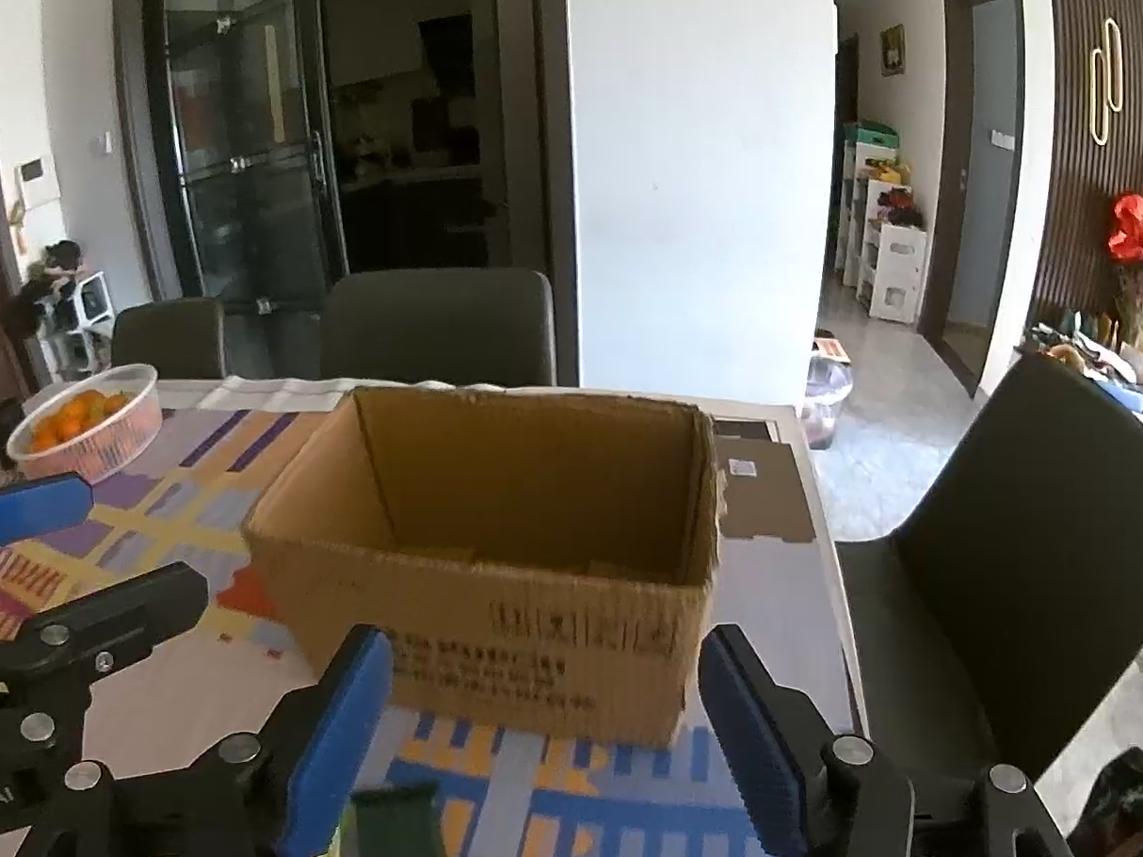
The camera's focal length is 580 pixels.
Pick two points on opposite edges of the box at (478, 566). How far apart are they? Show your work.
Real size ≈ 19.9 cm
Opposite edges: (461, 717), (498, 393)
Size in the image = √((498 − 461)² + (717 − 393)²) = 326 px
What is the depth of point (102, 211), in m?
1.517
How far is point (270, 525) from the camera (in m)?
0.289
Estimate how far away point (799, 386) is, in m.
1.396
